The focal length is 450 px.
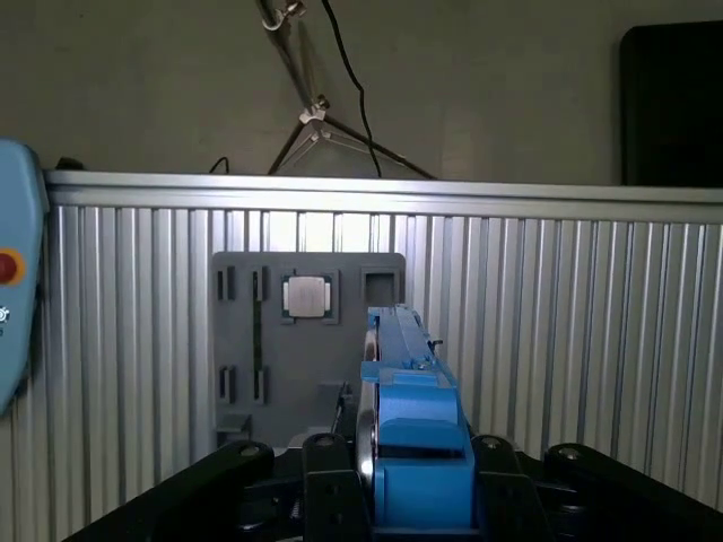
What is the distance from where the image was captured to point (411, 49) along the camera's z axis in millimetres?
1265

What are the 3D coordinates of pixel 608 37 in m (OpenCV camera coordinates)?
(0.713, -0.690, 1.273)

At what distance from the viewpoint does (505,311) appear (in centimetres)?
48.7

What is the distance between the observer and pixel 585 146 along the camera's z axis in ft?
4.177

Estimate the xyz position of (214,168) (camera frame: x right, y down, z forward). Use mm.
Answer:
(-420, -311, 1277)

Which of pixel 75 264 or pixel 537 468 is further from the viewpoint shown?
pixel 75 264

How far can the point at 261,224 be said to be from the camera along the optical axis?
480 mm

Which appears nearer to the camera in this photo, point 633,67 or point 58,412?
point 58,412

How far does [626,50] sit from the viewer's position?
1213mm

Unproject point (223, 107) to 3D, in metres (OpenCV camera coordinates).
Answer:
(-0.394, -0.485, 1.274)

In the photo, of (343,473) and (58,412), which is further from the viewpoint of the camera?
(58,412)

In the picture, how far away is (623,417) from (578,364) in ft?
0.262

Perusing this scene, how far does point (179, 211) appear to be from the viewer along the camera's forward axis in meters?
0.477

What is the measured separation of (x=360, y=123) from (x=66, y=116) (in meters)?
0.850

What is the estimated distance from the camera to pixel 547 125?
4.181 feet

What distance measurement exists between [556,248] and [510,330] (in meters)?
0.103

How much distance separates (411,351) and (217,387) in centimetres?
35.0

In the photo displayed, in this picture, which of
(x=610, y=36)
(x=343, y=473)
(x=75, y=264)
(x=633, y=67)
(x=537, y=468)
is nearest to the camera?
(x=343, y=473)

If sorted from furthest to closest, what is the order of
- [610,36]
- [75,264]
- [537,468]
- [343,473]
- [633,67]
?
[610,36] > [633,67] > [75,264] > [537,468] > [343,473]

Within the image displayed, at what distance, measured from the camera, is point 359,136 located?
982 millimetres

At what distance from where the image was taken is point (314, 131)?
3.354 feet

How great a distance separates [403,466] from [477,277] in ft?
1.312

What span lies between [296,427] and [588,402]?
32.2 cm
